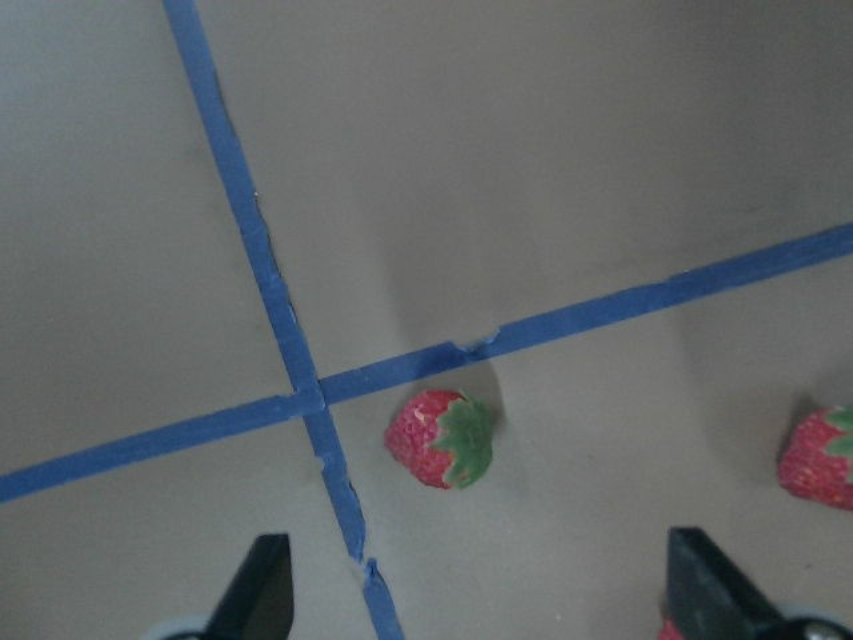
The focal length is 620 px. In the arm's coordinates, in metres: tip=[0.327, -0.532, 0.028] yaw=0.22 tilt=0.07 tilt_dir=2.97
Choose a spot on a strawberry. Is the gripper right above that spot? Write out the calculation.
Strawberry: at (440, 436)
Going straight down, the gripper lands at: (474, 471)
Gap right in the picture ≈ -0.010 m
Gap up in the picture ≈ 0.022 m
Picture right, in the arm's axes = (cos(yaw), sin(yaw)) = (cos(0.22), sin(0.22)) = (0.976, 0.218)
Picture up, in the arm's axes = (-sin(yaw), cos(yaw)) = (-0.218, 0.976)
Move = gap right * picture right + gap up * picture up = -0.010 * (0.976, 0.218) + 0.022 * (-0.218, 0.976) = (-0.015, 0.019) m
Goal = tip + move = (0.327, -0.532) + (-0.015, 0.019) = (0.312, -0.513) m
Length of the move = sqrt((-0.015)^2 + 0.019^2) = 0.024 m
Lined up (within 0.02 m)? 0.024 >= 0.02, so no
